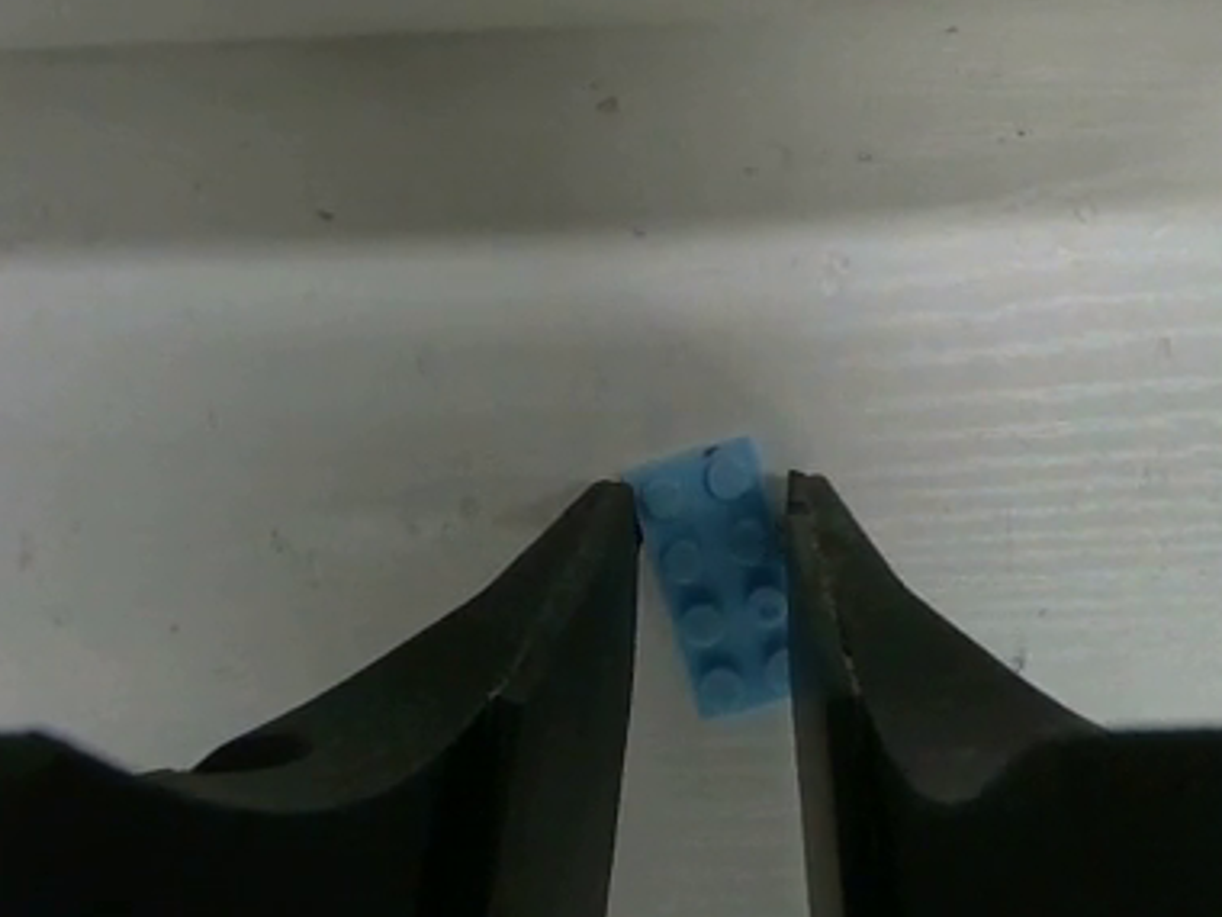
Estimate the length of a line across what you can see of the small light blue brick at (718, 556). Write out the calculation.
True span: about 3.2 cm
Edge pixels: (688, 452), (763, 708)
Span in pixels = sqrt((763 - 688)^2 + (708 - 452)^2) = 267 px
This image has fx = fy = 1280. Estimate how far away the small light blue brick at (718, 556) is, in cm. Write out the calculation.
Depth = focal length * true span / span in pixels = 1280 * 3.2 / 267 = 15.3 cm
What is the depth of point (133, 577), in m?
0.15
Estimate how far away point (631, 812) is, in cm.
15.6
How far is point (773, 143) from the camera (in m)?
0.15
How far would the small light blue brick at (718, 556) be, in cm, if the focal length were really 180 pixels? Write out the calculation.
Depth = focal length * true span / span in pixels = 180 * 3.2 / 267 = 2.2 cm
